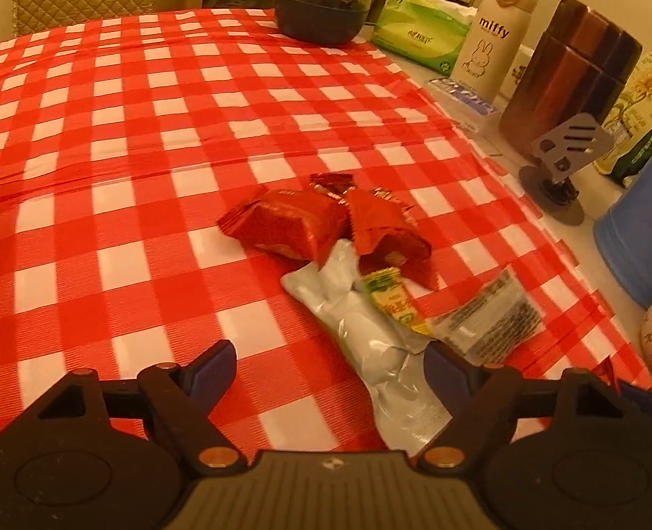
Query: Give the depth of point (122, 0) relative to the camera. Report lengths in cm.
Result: ~76.1 cm.
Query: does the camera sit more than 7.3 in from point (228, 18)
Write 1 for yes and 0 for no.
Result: 1
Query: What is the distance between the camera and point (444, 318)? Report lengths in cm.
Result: ~20.9 cm.
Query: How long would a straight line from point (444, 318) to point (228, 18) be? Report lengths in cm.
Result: ~50.2 cm.
